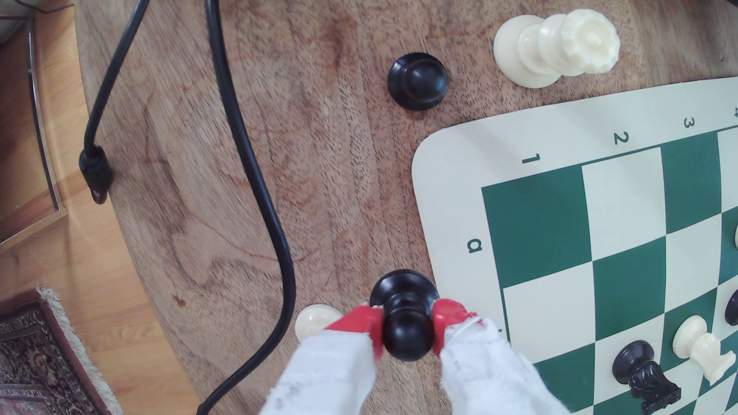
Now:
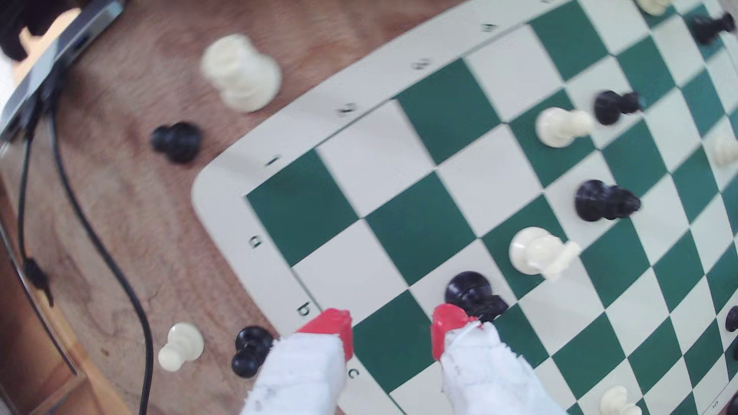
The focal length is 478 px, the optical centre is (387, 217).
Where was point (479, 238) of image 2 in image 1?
[664, 313]
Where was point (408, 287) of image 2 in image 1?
[595, 341]
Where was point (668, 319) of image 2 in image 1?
out of view
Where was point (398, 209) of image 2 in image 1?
[622, 263]
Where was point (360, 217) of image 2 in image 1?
[591, 259]
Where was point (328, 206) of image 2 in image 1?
[565, 236]
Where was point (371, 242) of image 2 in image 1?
[588, 288]
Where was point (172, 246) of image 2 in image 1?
[351, 210]
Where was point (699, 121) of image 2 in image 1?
out of view
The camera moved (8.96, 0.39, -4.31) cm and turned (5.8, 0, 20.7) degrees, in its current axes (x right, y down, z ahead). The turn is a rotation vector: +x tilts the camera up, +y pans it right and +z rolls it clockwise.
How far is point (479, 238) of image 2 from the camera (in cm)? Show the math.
In image 1: (664, 313)
Lens distortion: too large to triangulate
Depth ≈ 20.9 cm
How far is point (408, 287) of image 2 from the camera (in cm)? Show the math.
In image 1: (595, 341)
Lens distortion: too large to triangulate
Depth ≈ 20.8 cm
